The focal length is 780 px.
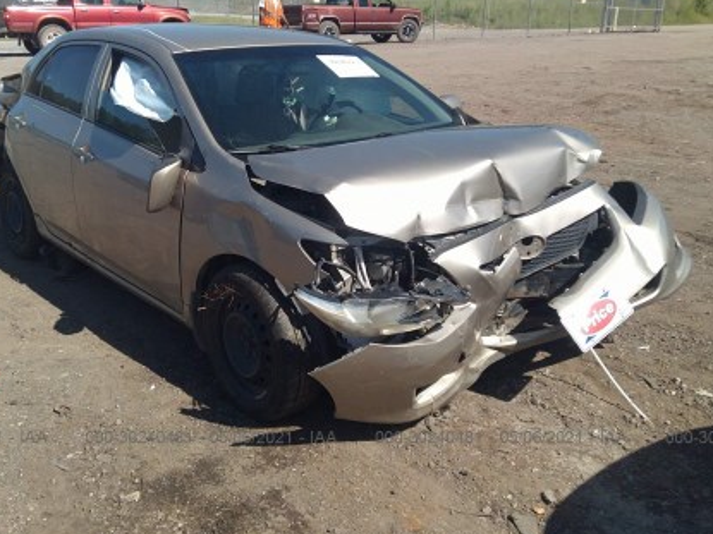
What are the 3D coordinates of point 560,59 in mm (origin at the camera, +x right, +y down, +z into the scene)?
(5900, -5999, 22217)

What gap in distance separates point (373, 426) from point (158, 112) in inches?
76.0

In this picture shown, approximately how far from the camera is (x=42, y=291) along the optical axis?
5.28 m

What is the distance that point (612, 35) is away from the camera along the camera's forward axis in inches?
1493

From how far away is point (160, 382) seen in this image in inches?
159

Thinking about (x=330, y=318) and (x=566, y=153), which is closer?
(x=330, y=318)

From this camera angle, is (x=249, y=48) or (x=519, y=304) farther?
(x=249, y=48)

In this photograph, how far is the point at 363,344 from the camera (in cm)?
312

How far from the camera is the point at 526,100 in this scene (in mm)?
13020

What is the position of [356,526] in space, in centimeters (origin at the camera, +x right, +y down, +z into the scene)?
(0, 96, 295)

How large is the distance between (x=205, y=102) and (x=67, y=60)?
1707 mm

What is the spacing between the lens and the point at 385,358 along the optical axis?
2979 millimetres

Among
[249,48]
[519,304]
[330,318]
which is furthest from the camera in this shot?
[249,48]

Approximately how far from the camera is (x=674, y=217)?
6.46 metres

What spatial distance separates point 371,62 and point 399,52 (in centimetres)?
2082

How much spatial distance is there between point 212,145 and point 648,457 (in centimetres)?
238

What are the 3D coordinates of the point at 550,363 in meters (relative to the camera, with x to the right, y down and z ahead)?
(1.02, 0.51, 4.14)

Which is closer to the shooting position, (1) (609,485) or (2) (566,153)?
(1) (609,485)

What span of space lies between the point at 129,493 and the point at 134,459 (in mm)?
249

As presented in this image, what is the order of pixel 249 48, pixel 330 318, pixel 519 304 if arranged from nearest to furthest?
pixel 330 318
pixel 519 304
pixel 249 48

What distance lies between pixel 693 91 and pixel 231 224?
42.7 feet

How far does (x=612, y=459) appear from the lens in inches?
131

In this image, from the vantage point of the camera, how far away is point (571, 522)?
9.74 ft
